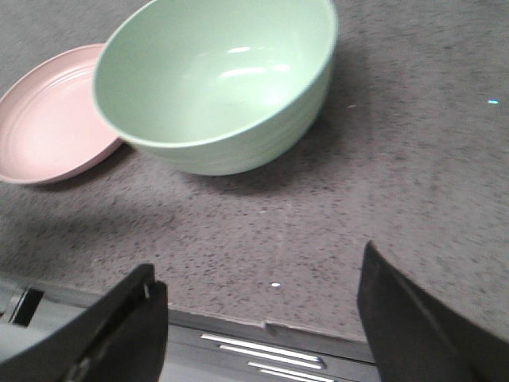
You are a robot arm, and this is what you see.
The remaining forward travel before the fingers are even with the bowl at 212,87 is 30.3 cm.
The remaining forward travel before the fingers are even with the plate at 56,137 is 32.5 cm.
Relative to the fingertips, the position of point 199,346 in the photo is lower.
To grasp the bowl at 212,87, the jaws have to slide left.
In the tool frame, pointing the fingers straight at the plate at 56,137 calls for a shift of 22.1 cm left and 3.6 cm down.
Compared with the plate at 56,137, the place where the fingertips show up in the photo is lower.
